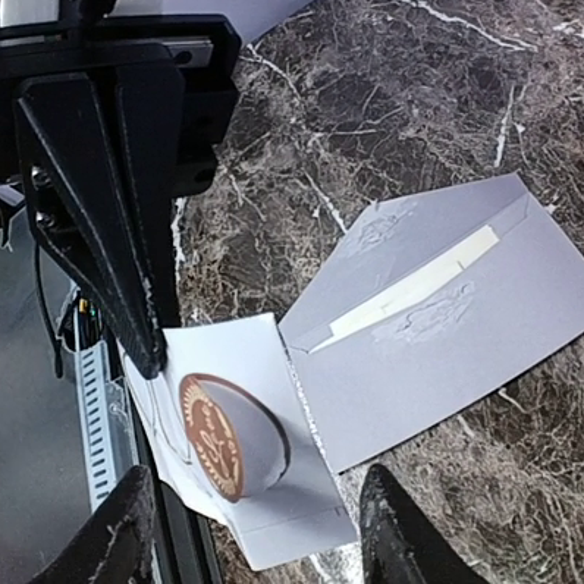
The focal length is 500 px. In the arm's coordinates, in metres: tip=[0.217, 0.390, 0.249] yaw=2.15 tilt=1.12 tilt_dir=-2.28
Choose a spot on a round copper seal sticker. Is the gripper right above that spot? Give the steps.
Round copper seal sticker: pixel (212, 433)
Where the gripper would land: (277, 491)
Gap right in the image ≈ -0.009 m
Gap up in the image ≈ 0.012 m
Image right, in the arm's axes = (cos(yaw), sin(yaw)) = (cos(2.15), sin(2.15)) = (-0.547, 0.837)
Image up, in the arm's axes = (-sin(yaw), cos(yaw)) = (-0.837, -0.547)
Move = gap right × image right + gap up × image up = -0.009 × (-0.547, 0.837) + 0.012 × (-0.837, -0.547) = (-0.005, -0.014) m
Goal = tip + move = (0.217, 0.390) + (-0.005, -0.014) = (0.212, 0.376) m
Length of the move = √((-0.005)² + (-0.014)²) = 0.015 m
Lined up (within 0.02 m)? 0.015 < 0.02, so yes
